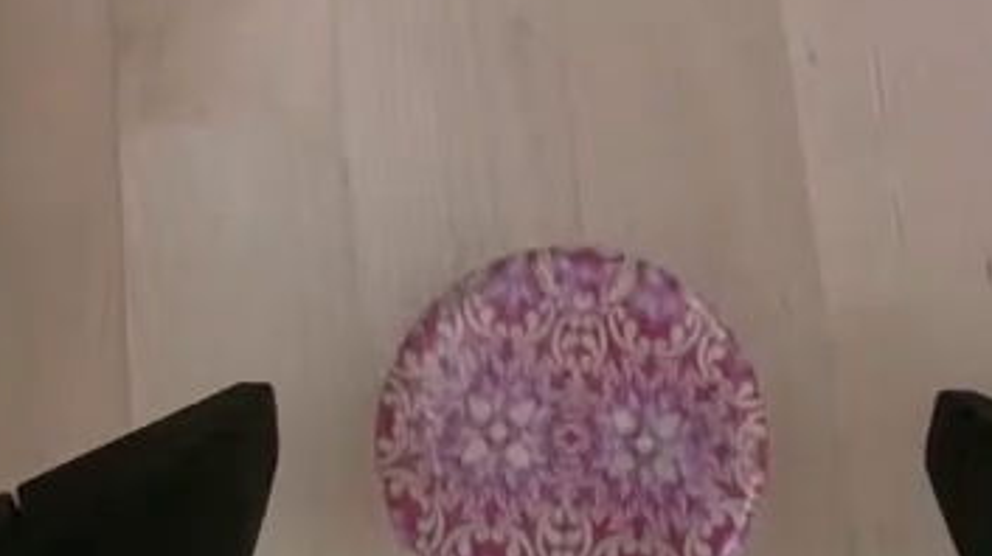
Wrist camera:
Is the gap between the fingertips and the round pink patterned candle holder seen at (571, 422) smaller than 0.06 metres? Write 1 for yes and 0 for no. 1
